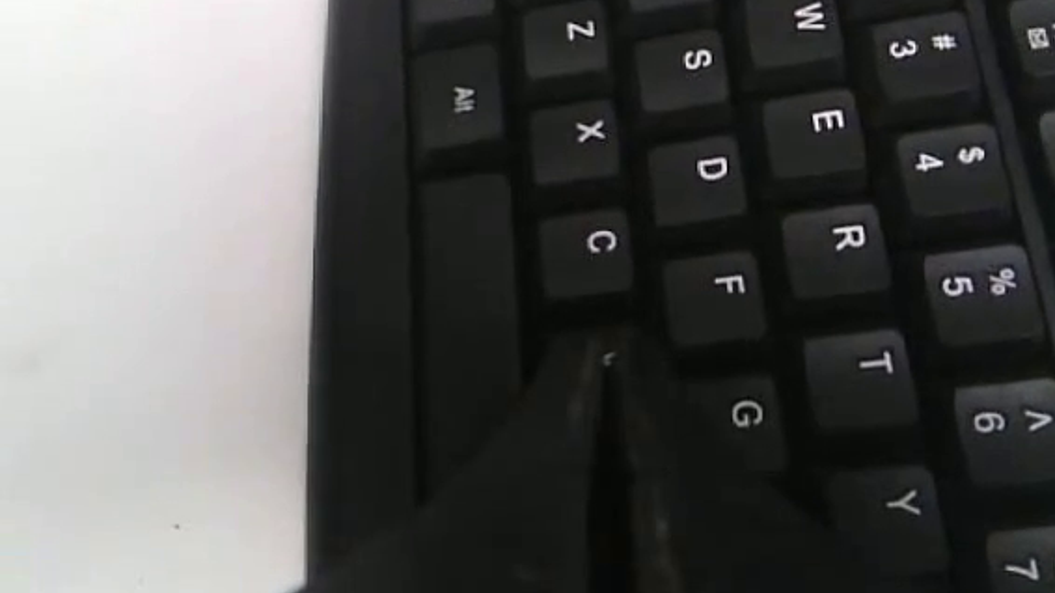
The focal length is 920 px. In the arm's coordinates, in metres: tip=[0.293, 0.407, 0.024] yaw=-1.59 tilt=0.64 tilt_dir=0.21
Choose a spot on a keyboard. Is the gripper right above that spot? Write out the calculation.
Keyboard: pixel (821, 144)
Where the gripper would land: (621, 454)
Error right in the image ≈ 0.031 m
Error up in the image ≈ 0.048 m
Image right, in the arm's axes = (cos(yaw), sin(yaw)) = (cos(-1.59), sin(-1.59)) = (-0.019, -1.000)
Image up, in the arm's axes = (-sin(yaw), cos(yaw)) = (1.000, -0.019)
Move = error right × image right + error up × image up = 0.031 × (-0.019, -1.000) + 0.048 × (1.000, -0.019) = (0.047, -0.032) m
Goal = tip + move = (0.293, 0.407) + (0.047, -0.032) = (0.340, 0.375) m
Length of the move = √(0.047² + (-0.032)²) = 0.057 m
Lined up (within 0.02 m)? 0.057 ≥ 0.02, so no
